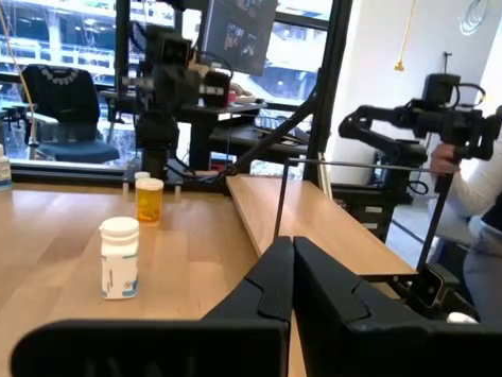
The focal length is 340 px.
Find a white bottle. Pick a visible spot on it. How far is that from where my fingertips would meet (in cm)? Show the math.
Where the fingertips would meet: at (293, 254), depth ≈ 11.0 cm
White bottle: at (120, 228), depth ≈ 36.9 cm
Forward = object depth - fingertip depth = 36.9 - 11.0 = 25.9 cm
Right of the fingertips ≈ -16.2 cm
Down from the fingertips ≈ 1.8 cm
Total distance = √(forward² + right² + down²) = √(25.9² + (-16.2)² + 1.8²) = 30.6 cm
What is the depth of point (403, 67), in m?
2.632
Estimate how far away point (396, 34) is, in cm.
254.9
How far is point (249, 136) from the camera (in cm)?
114.8
